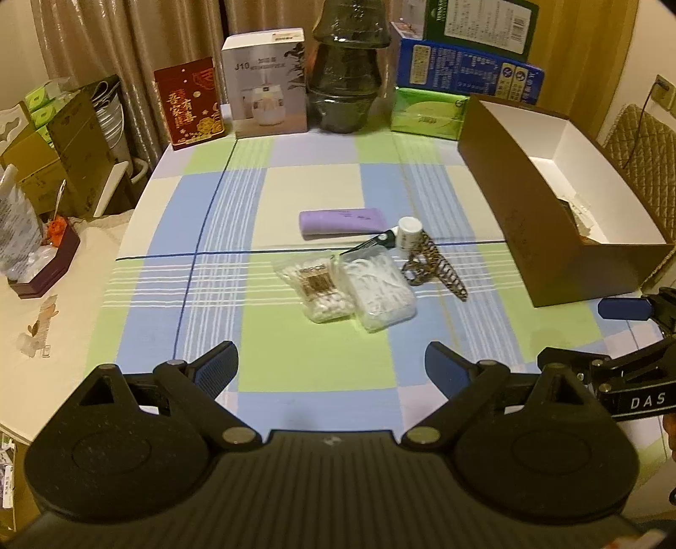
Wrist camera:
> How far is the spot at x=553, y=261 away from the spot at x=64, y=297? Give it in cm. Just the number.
104
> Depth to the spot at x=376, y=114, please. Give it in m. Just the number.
0.59
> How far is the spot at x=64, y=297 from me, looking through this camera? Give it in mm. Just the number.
631
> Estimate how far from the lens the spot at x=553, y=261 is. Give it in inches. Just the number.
11
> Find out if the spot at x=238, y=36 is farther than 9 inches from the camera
yes
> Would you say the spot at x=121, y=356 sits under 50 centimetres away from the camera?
yes
